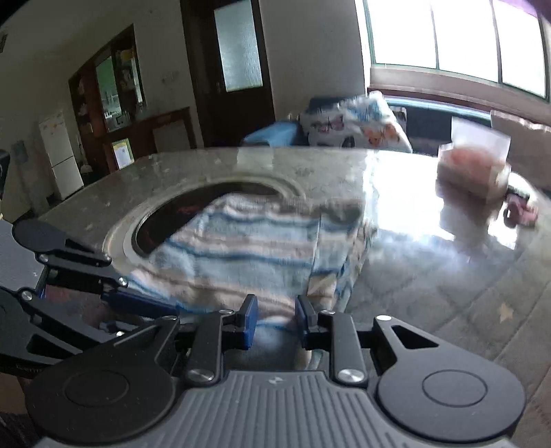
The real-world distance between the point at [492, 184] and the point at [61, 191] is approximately 475.1 cm.
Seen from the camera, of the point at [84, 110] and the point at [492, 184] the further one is the point at [84, 110].
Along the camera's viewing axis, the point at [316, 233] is 24.2 cm out.
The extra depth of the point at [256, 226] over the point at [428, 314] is 9.8 cm.
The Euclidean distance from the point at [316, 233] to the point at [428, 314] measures 12.6 cm.
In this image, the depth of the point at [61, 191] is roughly 302.4 cm.
